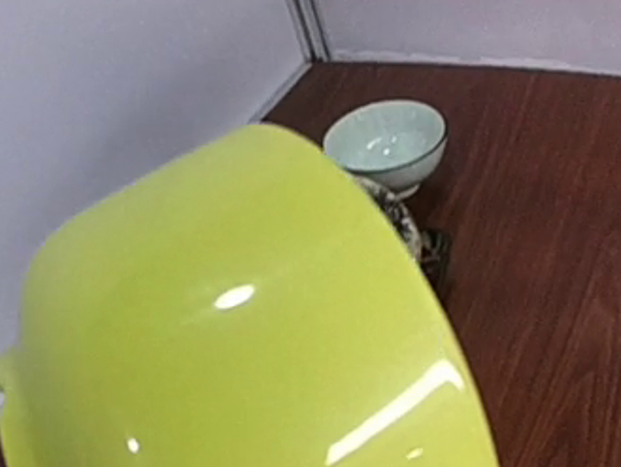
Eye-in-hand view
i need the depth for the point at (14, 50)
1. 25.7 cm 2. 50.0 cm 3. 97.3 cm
2.
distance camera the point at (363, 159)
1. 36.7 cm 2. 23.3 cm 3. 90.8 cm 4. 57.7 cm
4.
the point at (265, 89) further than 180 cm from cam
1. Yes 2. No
2.
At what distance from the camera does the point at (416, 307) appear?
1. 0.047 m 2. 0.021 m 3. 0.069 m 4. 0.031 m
3.
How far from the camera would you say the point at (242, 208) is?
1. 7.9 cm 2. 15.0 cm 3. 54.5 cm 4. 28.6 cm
1.
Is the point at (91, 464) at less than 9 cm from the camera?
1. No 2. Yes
2.
